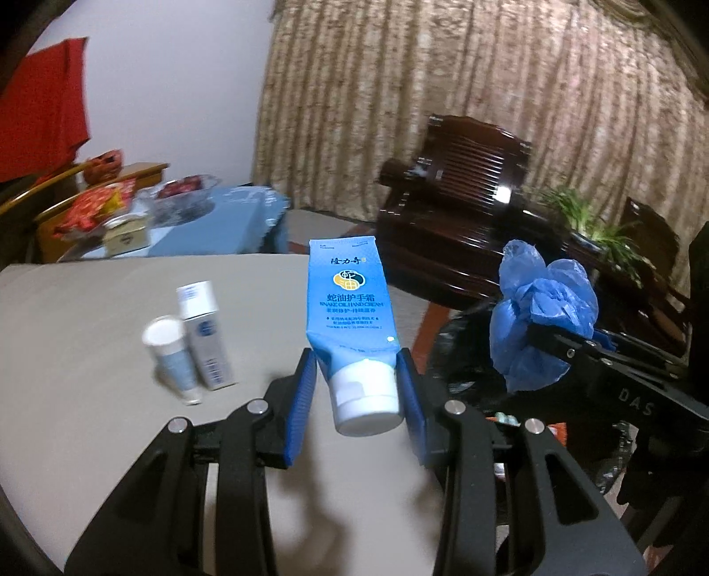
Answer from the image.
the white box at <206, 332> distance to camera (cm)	21.6
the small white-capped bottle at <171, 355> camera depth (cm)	20.6
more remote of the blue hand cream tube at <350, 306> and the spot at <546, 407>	spot at <546, 407>
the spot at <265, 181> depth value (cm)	232.5
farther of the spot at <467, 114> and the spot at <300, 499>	spot at <467, 114>
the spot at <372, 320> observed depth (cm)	13.4
